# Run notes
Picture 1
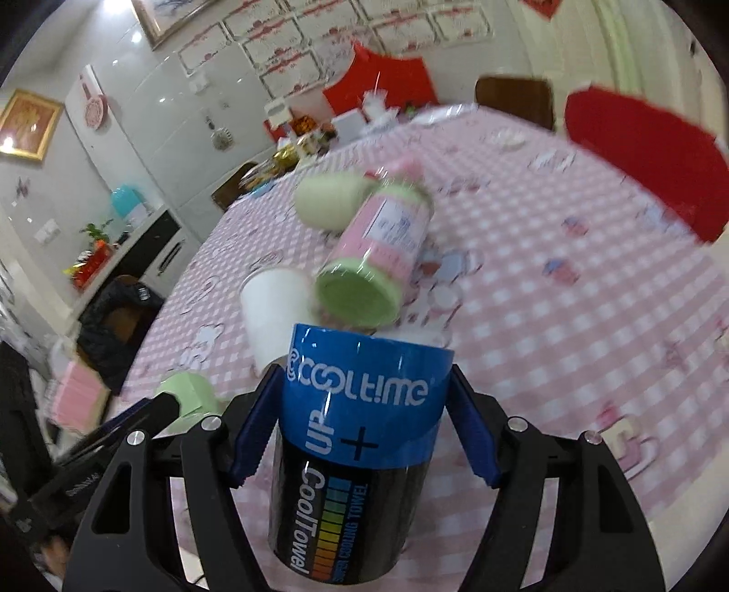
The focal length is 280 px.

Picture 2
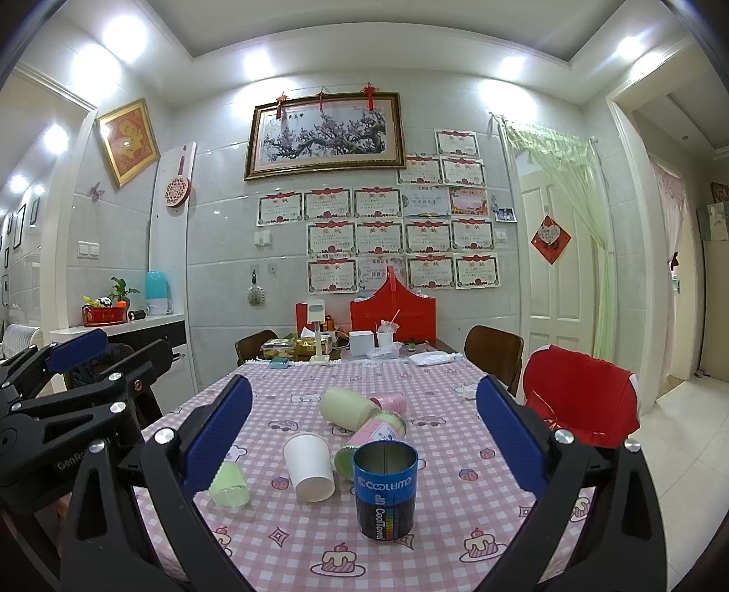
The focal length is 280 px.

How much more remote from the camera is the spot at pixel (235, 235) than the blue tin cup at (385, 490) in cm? 130.7
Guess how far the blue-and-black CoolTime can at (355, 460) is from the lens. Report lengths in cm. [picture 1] 7.6
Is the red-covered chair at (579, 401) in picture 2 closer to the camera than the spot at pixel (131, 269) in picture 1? Yep.
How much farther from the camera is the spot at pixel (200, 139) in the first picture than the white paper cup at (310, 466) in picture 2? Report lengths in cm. 75.6
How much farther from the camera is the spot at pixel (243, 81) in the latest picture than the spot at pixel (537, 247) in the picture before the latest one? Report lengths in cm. 125.6
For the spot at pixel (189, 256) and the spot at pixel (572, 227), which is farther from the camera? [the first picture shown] spot at pixel (189, 256)
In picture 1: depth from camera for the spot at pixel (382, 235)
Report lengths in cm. 19.9
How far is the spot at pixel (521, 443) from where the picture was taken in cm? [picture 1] 6.3
